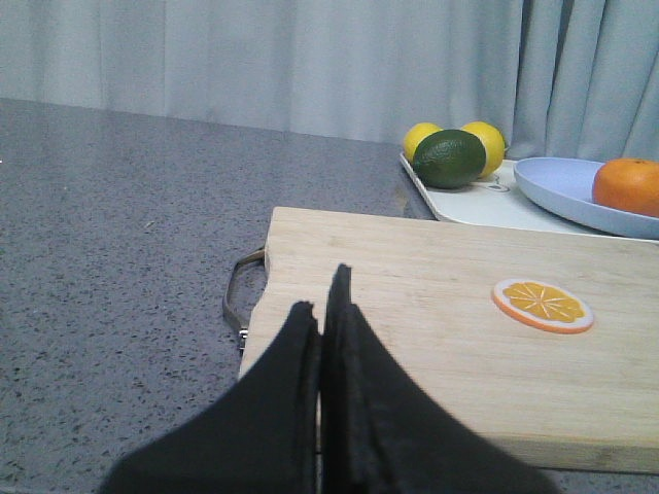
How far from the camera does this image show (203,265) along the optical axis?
1.113 ft

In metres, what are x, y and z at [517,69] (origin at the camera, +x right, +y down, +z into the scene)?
(0.270, -0.223, 0.732)

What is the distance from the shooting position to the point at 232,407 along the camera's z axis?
73 mm

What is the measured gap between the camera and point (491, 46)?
71.6cm

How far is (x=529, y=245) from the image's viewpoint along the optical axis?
0.399 metres

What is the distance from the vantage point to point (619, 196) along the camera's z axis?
0.499m

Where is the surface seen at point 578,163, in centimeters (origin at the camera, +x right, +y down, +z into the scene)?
(31.4, -7.7, 64.5)

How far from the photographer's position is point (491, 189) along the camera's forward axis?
58.7 cm

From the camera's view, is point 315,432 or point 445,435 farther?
point 315,432

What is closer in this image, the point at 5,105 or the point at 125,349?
the point at 125,349

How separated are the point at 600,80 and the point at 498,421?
0.695 m

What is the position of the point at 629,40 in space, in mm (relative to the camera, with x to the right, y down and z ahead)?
(427, -262, 725)

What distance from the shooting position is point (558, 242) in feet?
1.359

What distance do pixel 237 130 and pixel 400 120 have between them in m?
0.243

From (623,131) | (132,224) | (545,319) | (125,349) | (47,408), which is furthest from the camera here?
(623,131)

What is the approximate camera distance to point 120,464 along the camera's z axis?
57mm

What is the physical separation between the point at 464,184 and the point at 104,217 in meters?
0.369

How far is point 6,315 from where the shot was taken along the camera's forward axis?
0.264 metres

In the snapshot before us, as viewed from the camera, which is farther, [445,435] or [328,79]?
[328,79]

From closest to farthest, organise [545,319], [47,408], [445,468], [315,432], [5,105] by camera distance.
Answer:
[445,468] → [315,432] → [47,408] → [545,319] → [5,105]

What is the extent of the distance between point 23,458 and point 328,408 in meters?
0.149

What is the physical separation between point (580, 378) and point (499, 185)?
388 mm

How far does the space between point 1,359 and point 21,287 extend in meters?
0.069
